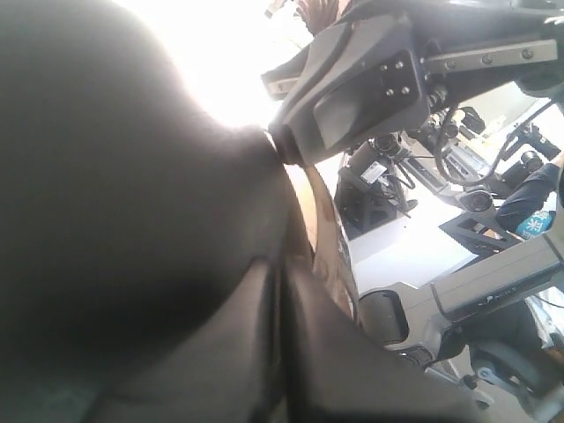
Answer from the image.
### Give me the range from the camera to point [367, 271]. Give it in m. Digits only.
1.32

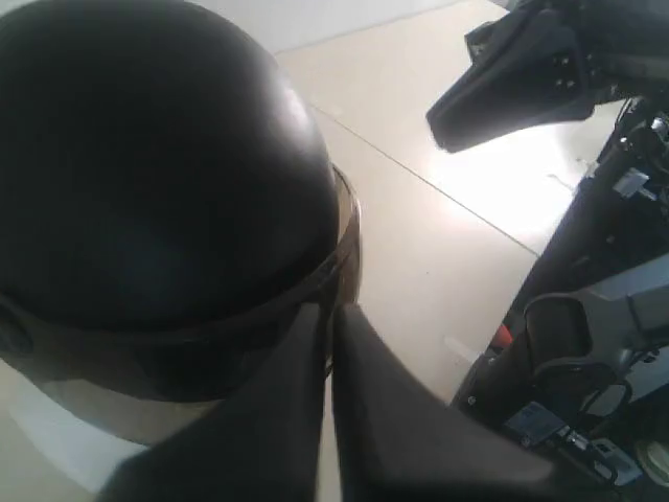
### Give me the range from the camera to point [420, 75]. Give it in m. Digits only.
1.22

